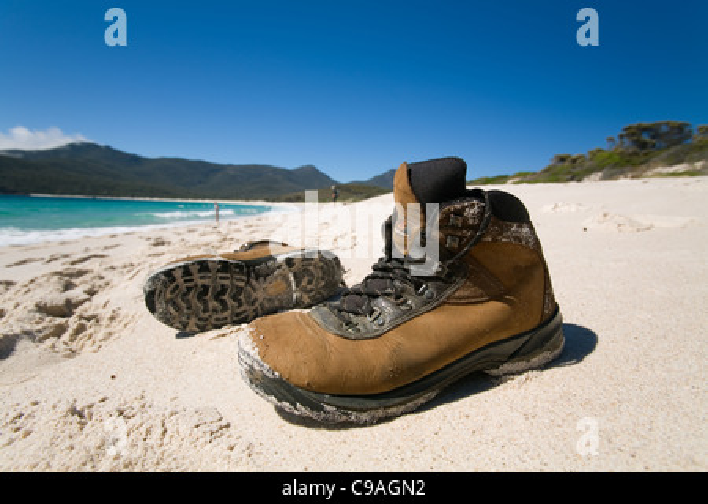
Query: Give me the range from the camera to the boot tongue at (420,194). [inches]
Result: Close to 15.4in.
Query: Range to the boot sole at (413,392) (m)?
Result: 0.364m, roughly.
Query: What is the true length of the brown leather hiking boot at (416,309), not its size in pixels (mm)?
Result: I'd say 300mm.
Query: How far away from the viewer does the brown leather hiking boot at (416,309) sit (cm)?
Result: It's about 39.1cm away.
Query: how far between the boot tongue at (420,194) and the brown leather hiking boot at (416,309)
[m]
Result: Somewhere around 0.111m.
